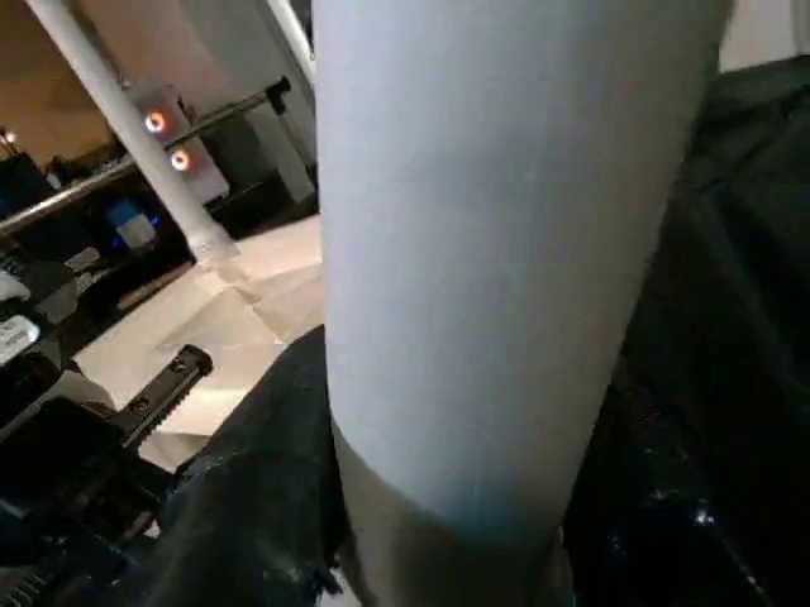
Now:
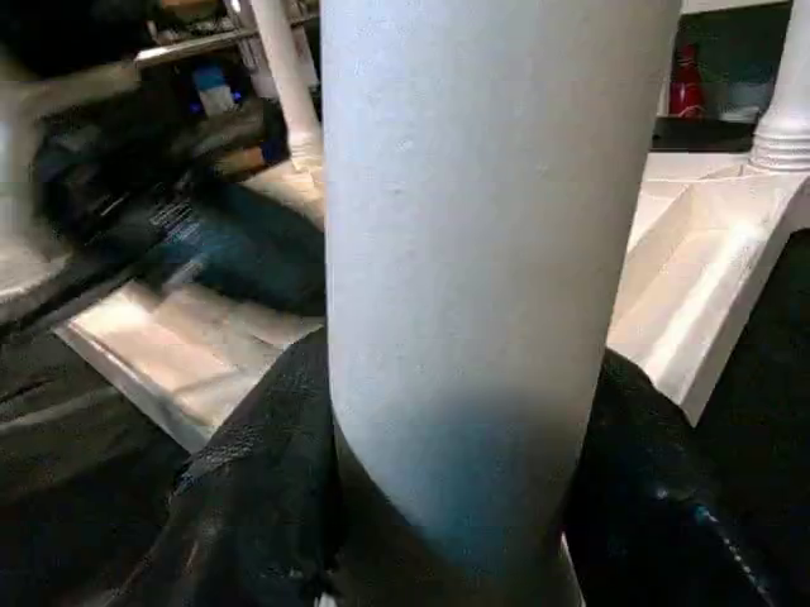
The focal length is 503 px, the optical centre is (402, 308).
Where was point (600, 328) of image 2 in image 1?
on the gripper
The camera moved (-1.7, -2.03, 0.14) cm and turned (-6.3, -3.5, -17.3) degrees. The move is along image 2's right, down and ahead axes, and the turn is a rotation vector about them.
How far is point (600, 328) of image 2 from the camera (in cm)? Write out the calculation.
Same point in image 1: it moves with the camera, so can't triangulate
Depth ≈ 6.8 cm
